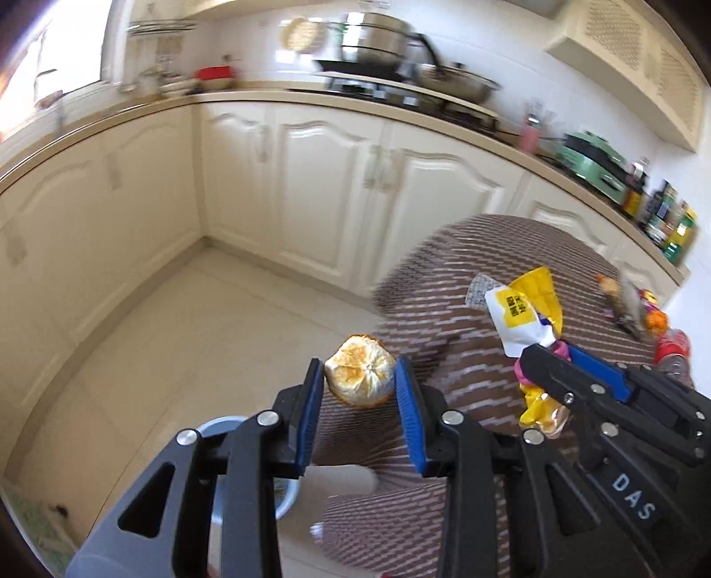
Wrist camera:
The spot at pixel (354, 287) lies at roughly 108.2 cm from the camera.
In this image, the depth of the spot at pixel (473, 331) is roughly 17.3 cm.
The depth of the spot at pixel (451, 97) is 62.8 cm.
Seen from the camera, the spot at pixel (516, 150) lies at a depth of 57.2 cm.
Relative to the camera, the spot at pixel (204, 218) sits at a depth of 115.0 cm.
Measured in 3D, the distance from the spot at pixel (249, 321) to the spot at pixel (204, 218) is 59.8 cm.
